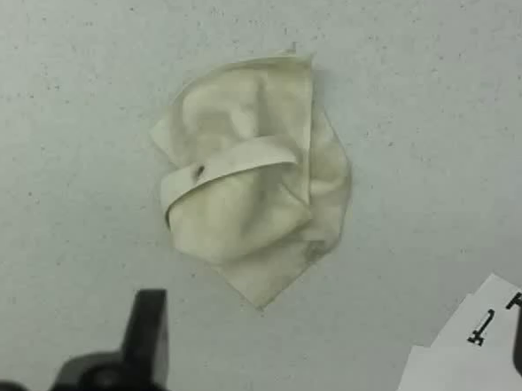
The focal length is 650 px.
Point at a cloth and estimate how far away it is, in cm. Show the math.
Position in the image: (256, 184)
Edge pixels: (165, 215), (342, 149)
Apparent span = √((342 − 165)² + (215 − 149)²) = 189 px
Physical span ≈ 15.9 cm
Depth = focal length × physical span / apparent span = 650 × 15.9 / 189 = 54.7 cm
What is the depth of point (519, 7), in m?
0.526
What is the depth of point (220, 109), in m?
0.528
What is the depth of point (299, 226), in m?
0.545
